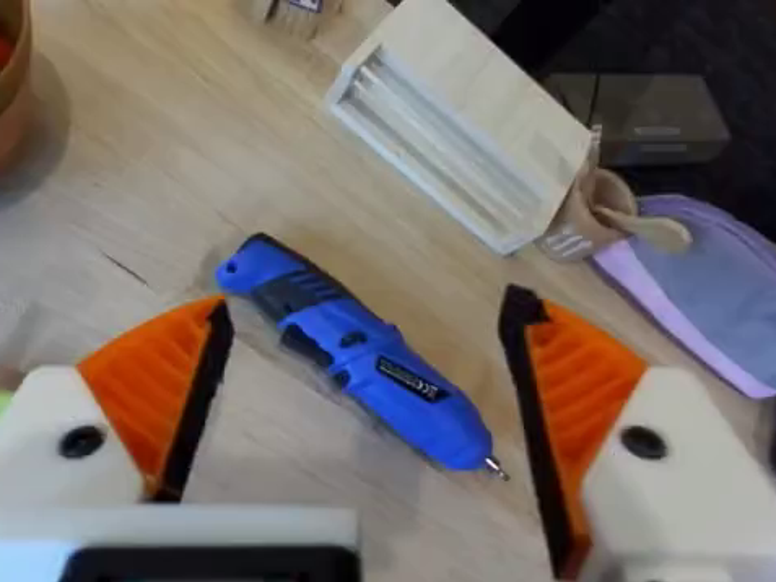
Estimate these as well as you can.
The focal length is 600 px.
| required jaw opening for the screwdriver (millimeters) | 51 |
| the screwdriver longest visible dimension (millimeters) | 222 |
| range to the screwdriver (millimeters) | 353 |
